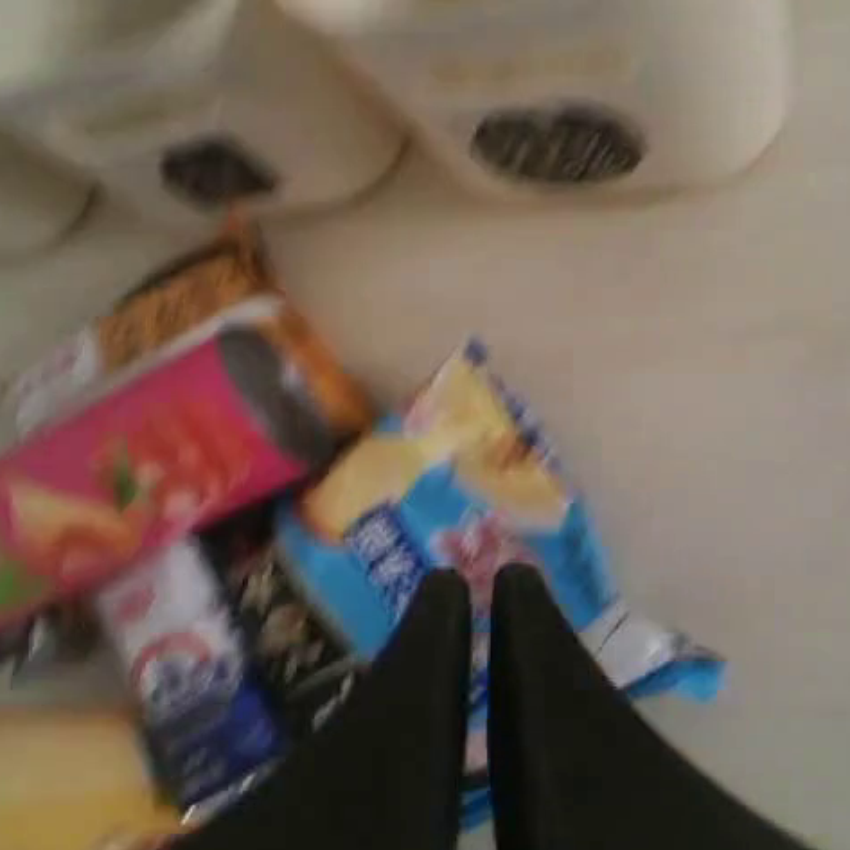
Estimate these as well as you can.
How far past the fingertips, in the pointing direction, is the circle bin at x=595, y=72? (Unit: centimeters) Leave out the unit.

21.9

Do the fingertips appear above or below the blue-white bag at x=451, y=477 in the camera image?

below

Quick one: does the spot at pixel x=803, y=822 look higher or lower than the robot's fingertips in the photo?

lower

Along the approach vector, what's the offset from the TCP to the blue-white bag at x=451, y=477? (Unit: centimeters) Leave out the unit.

20.3

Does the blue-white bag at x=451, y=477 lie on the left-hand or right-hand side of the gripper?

left

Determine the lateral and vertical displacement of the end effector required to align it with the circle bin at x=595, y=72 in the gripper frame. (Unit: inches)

right by 1.6 and up by 2.7

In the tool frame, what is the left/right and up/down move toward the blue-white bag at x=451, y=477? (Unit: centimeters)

left by 1.1 and down by 7.7

